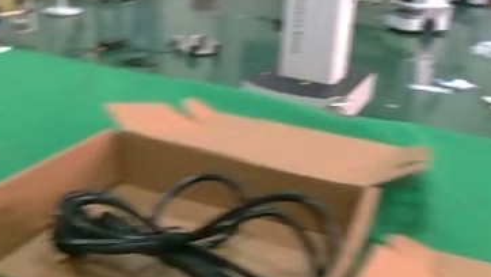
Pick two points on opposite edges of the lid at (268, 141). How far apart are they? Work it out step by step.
True size: about 30.5 cm
Opposite edges: (107, 108), (413, 172)
Size in pixels = sqrt((413 - 107)^2 + (172 - 108)^2) = 313 px
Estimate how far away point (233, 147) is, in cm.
58.4
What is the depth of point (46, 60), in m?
0.895
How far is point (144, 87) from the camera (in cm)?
79.5
